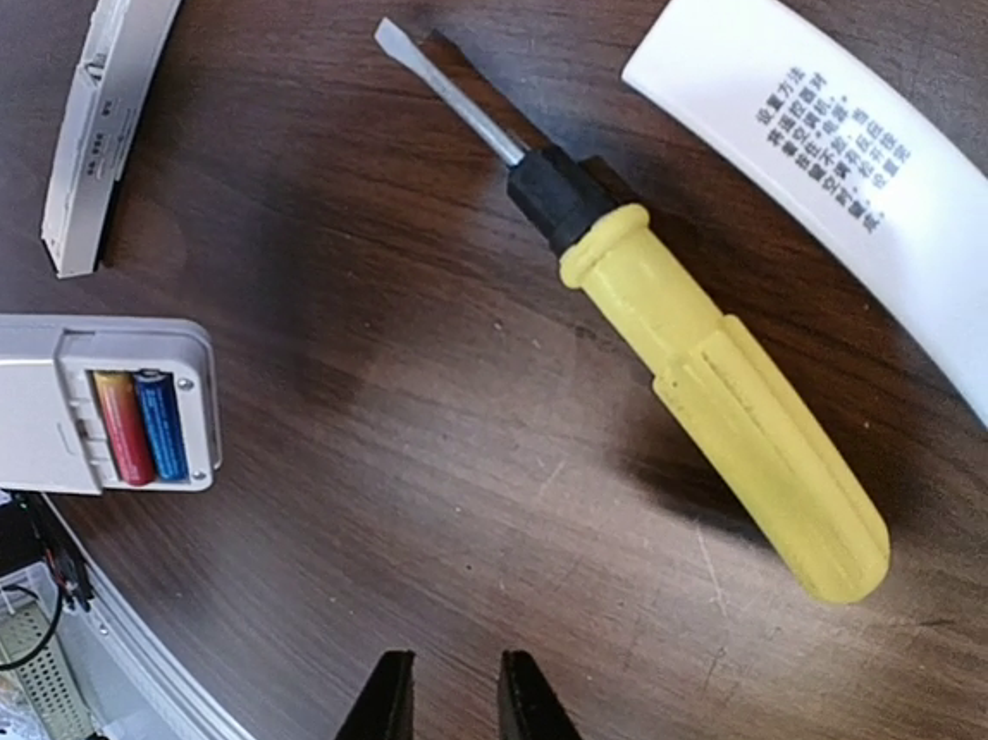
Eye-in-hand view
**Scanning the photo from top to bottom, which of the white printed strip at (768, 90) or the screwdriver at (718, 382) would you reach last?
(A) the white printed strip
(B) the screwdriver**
(B)

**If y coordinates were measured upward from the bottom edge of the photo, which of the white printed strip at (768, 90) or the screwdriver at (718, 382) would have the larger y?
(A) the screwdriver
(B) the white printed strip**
(B)

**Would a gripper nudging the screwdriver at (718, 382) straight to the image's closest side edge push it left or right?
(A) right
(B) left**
(A)

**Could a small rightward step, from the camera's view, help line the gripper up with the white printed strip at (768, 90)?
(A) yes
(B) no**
(A)

